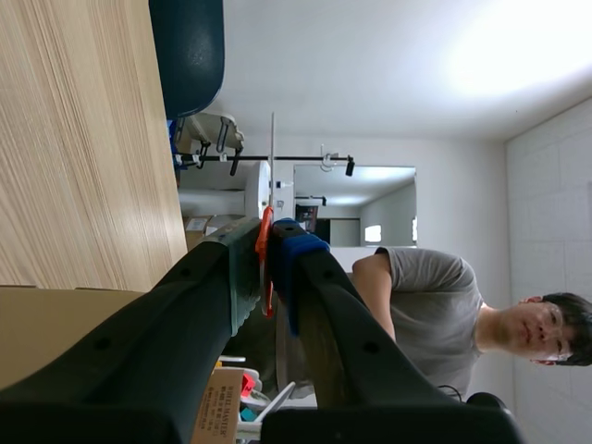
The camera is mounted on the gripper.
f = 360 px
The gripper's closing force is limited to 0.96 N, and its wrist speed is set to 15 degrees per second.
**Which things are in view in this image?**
Gripper, slender held item, wood-grain surface, person, mirror, cardboard.

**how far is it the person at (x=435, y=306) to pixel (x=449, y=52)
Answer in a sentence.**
From the person at (x=435, y=306) to pixel (x=449, y=52) it is 1.2 metres.

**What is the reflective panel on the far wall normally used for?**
Viewing one's reflection.

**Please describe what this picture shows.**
A dark gripper holds a slender item with an orange-red section beside a light wood-grain surface, while a person in a grey shirt appears sideways in a white-walled room.

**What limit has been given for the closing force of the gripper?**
The closing force is limited to 0.96 N.

